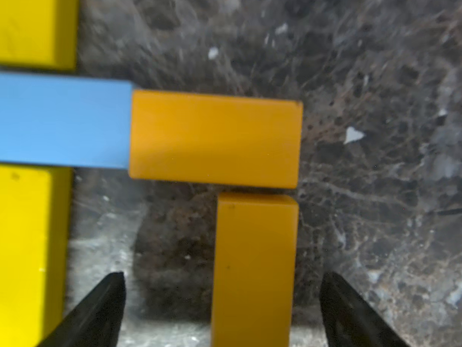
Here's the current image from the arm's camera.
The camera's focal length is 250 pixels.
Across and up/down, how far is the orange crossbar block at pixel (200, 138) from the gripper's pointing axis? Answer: Go 0.8 centimeters to the left and 4.7 centimeters up.
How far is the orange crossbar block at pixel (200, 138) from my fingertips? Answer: I estimate 5.1 centimeters.
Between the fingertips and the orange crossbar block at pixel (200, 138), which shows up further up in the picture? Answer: The orange crossbar block at pixel (200, 138) is further up in the picture.
